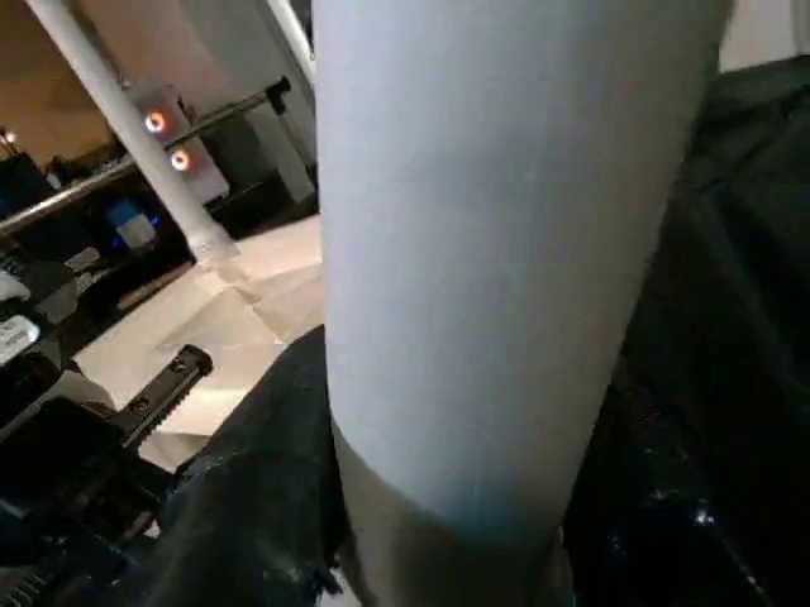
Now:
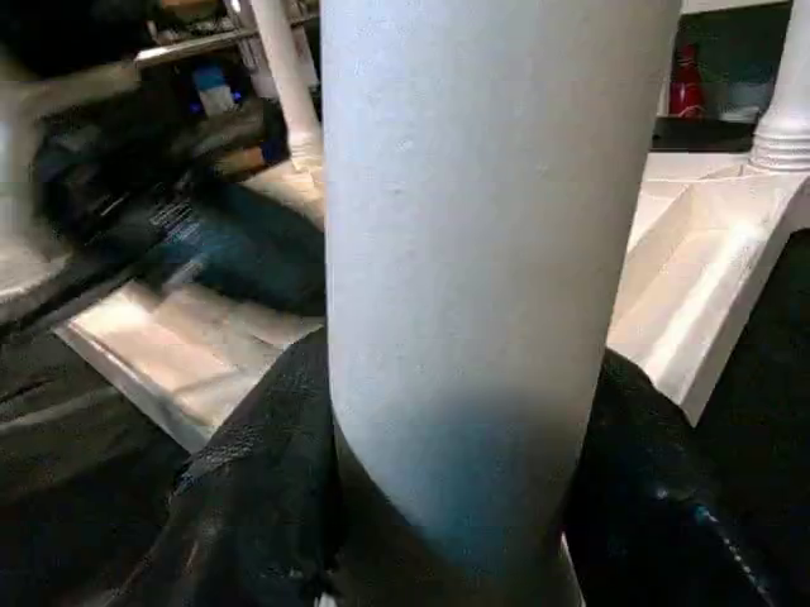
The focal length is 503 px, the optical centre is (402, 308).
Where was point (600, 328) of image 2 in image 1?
on the gripper
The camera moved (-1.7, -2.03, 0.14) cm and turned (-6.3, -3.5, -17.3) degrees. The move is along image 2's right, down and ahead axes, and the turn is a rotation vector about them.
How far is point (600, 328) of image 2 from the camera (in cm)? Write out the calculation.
Same point in image 1: it moves with the camera, so can't triangulate
Depth ≈ 6.8 cm
